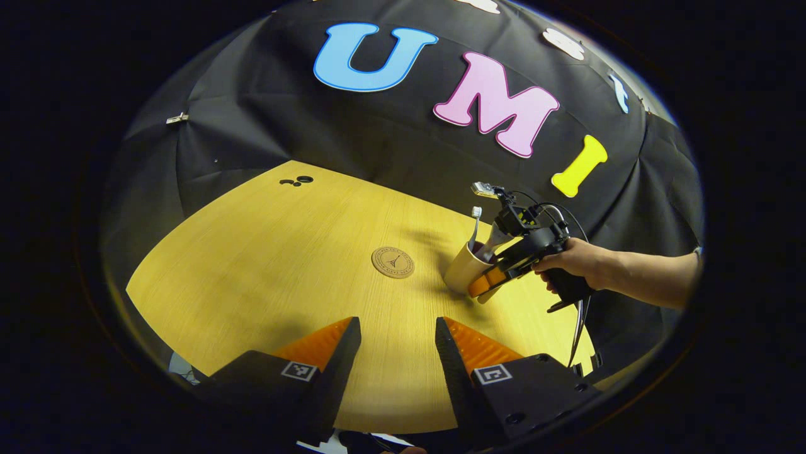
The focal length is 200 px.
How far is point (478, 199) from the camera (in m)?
0.678
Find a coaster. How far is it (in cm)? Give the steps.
Position in the image: (393, 262)
Edge pixels: (371, 255), (413, 269)
Span in the image = √((413 − 371)² + (269 − 255)²) = 44 px
Real span ≈ 8.9 cm
Depth = focal length × real span ÷ span in the image = 200 × 8.9 ÷ 44 = 40.5 cm
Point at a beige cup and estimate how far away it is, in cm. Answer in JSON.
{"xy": [466, 268], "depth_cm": 35.1}
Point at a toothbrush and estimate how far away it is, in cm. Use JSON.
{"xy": [471, 244], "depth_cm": 37.4}
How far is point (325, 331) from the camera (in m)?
0.118
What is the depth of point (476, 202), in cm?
68.7
